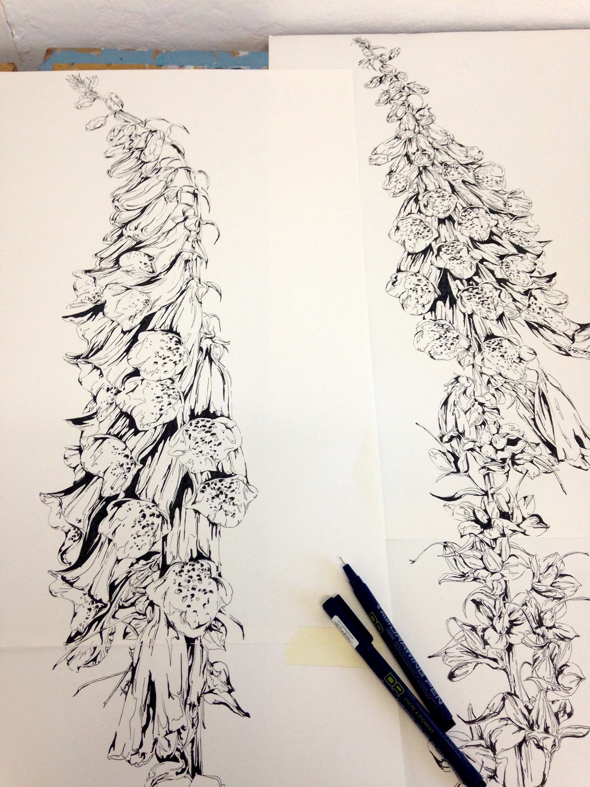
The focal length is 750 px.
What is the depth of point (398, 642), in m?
0.464
